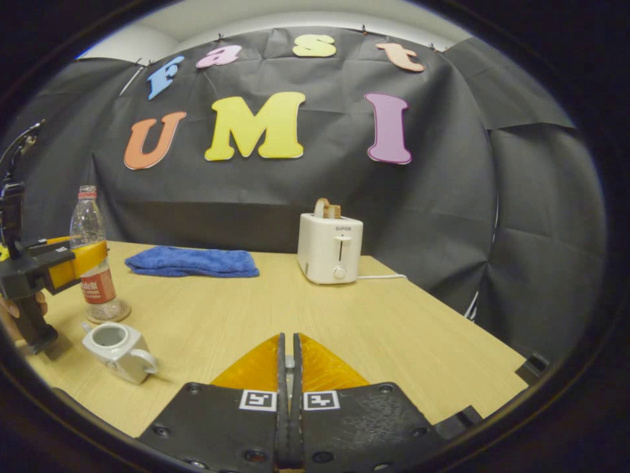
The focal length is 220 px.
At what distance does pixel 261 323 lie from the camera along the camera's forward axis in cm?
31.1

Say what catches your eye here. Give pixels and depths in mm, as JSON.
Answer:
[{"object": "folded blue cloth", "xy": [191, 261], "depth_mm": 502}, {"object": "white toaster", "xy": [331, 249], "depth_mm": 495}, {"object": "white teapot", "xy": [117, 345], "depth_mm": 111}, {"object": "wooden table", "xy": [395, 329], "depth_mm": 311}, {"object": "coaster", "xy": [118, 313], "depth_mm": 227}]

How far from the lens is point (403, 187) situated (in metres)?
0.698

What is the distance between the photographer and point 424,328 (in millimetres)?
310

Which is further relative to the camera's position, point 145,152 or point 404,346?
point 145,152

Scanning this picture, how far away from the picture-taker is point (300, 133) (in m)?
0.685

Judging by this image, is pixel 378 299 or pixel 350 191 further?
pixel 350 191

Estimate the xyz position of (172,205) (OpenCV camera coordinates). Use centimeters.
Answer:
(-55.0, -15.5, 71.6)

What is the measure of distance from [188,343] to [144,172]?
869 millimetres

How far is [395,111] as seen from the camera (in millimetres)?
631

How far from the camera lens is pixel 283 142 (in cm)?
69.3

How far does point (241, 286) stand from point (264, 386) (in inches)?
16.48

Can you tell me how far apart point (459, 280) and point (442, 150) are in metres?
0.576

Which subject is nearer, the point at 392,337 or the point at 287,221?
the point at 392,337

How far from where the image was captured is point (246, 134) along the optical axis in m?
0.686

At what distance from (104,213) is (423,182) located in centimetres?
142.4

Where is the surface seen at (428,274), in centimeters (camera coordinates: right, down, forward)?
(44.5, 15.3, 74.5)

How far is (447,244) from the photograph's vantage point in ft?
2.362
